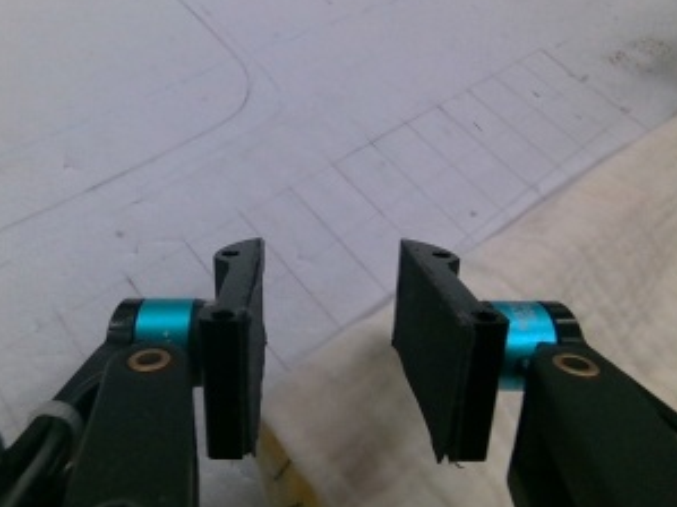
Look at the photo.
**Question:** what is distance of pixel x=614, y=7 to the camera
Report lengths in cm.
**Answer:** Close to 28.9 cm.

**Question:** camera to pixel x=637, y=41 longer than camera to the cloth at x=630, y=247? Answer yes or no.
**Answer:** Yes

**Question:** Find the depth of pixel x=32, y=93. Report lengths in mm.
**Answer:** Close to 152 mm.

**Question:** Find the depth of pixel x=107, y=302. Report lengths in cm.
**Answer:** 12.3 cm.

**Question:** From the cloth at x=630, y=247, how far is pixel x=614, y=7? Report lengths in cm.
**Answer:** They're about 17.8 cm apart.

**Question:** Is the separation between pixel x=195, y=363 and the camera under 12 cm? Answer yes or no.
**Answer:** Yes

